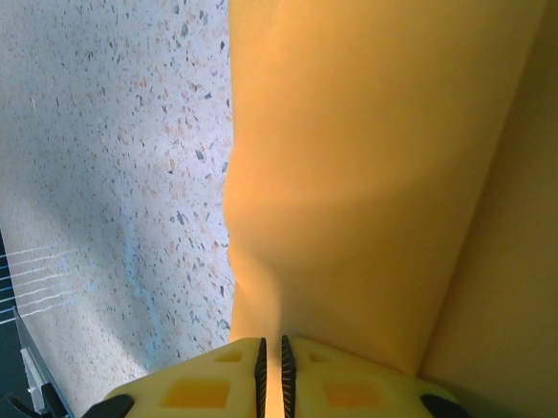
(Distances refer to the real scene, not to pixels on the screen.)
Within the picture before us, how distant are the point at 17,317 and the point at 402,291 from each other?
2.269 feet

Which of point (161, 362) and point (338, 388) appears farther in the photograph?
point (161, 362)

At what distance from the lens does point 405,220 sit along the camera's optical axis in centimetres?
6.6

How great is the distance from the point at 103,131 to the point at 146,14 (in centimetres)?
6.3

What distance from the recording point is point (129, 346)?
19.4cm

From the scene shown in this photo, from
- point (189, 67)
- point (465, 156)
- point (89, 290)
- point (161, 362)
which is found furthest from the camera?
point (89, 290)

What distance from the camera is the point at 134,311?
0.585ft

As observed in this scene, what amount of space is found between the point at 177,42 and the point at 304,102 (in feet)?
0.185

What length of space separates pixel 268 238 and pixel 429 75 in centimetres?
4.9

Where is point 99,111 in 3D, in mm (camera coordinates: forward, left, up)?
(164, 79, 43)

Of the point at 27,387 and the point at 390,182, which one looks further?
the point at 27,387

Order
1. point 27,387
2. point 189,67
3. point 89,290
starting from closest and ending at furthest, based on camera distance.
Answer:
point 189,67 → point 89,290 → point 27,387

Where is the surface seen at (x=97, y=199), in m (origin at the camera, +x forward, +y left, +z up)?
(0.186, 0.092, 0.005)

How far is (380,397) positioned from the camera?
6.4 centimetres

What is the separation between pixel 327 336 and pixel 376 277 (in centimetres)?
2.1

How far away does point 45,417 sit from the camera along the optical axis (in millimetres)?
419

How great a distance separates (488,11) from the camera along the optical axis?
0.170 feet

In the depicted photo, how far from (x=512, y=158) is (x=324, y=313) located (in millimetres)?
48

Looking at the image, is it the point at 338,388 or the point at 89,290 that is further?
the point at 89,290

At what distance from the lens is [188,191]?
12.1cm

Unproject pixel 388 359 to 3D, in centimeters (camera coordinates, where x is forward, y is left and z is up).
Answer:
(7.4, -2.2, -3.0)

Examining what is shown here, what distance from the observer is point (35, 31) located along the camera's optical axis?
0.213 metres

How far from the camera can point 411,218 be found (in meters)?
0.065
